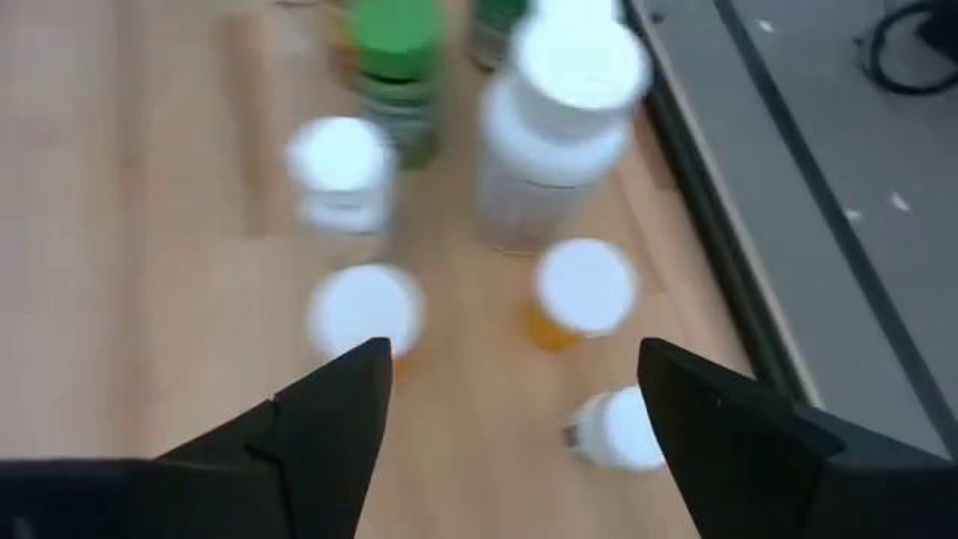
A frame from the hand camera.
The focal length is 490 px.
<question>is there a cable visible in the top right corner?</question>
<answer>yes, there's a black cable looped in the top right corner.</answer>
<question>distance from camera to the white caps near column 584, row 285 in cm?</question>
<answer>21.8 centimetres.</answer>
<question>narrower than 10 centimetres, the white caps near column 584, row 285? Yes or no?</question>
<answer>yes</answer>
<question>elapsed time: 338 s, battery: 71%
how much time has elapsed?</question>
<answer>338 seconds have elapsed.</answer>
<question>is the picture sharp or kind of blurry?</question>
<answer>it's pretty blurry overall.</answer>
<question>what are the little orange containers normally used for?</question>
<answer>holding pills or medicine</answer>
